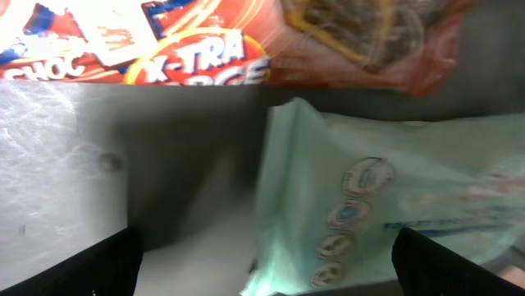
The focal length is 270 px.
<question>If this image were displayed normally, would the teal packet at <365, 178> show up on the left or right half?</question>
<answer>Right.</answer>
<question>If this photo were mirrored side-to-side, on which side of centre would the teal packet at <365, 178> be: right or left?</question>
<answer>Left.</answer>
